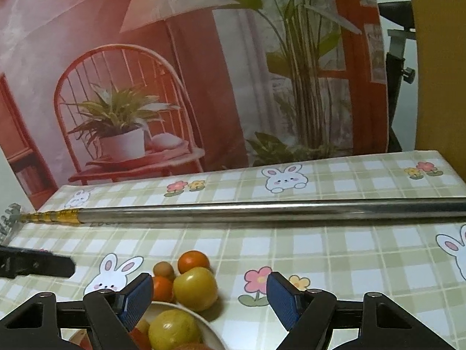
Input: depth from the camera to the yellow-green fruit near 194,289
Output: 0.268 meters
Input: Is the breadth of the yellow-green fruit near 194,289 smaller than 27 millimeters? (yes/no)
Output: No
